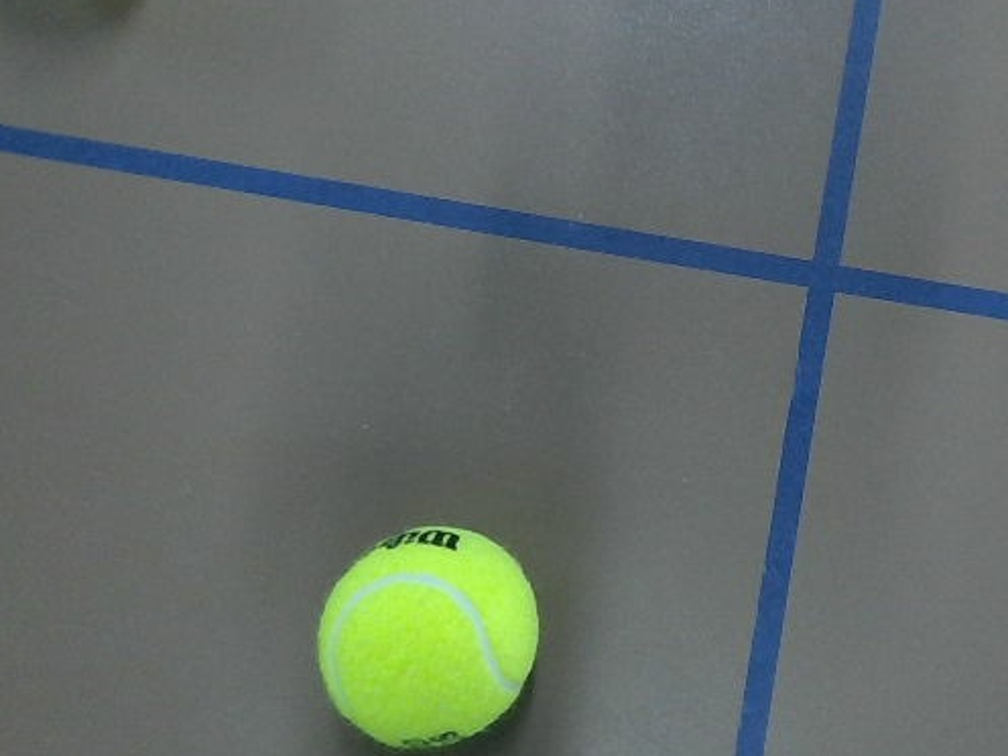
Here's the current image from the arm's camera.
Prompt: How wide do my fingers need to spread to hold the ball @ (427, 628)?
A: 6.7 centimetres B: 4.0 centimetres
Response: A: 6.7 centimetres

